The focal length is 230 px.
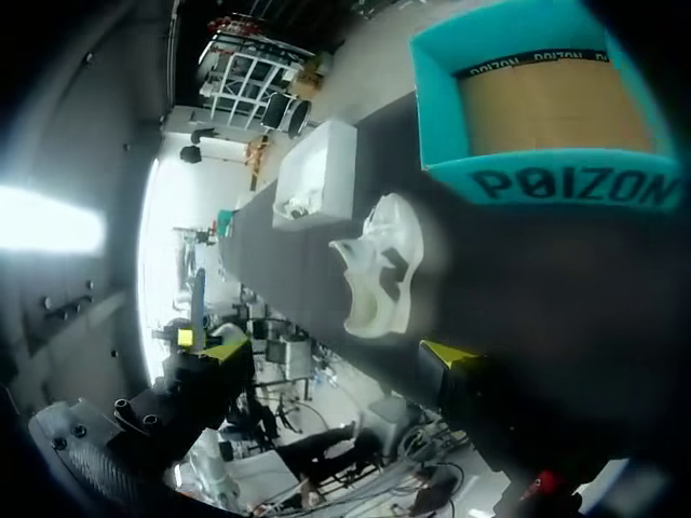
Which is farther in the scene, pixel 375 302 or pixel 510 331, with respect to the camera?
pixel 375 302

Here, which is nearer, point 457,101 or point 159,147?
point 457,101

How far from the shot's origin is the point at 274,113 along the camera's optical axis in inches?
64.94

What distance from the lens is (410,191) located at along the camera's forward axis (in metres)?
0.446

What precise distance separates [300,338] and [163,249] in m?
3.613

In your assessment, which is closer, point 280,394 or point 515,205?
point 515,205

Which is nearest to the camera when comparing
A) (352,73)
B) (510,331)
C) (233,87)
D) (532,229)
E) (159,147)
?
(532,229)

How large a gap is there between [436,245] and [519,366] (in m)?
0.264

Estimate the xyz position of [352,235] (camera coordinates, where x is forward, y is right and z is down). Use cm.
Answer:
(60.3, 3.6, -6.9)

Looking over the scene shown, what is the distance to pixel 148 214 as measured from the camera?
132.18 inches

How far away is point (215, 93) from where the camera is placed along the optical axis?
2.710 meters

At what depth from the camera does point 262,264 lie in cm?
128.4

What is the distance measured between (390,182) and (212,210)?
466.3 centimetres

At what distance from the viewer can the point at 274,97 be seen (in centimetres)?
155.2

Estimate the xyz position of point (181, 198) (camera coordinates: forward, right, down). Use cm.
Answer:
(375.2, -321.6, -131.1)

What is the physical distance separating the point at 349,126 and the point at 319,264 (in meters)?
0.446

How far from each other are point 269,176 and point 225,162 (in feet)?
4.231

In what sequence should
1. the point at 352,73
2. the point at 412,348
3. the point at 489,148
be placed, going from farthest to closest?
the point at 352,73 > the point at 412,348 > the point at 489,148

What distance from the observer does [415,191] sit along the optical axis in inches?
17.20

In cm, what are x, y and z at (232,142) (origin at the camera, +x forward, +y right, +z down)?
(411.6, -231.6, -259.9)

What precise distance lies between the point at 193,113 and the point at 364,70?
407.7cm

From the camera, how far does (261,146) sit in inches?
172.13

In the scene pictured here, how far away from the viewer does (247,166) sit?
448.0cm
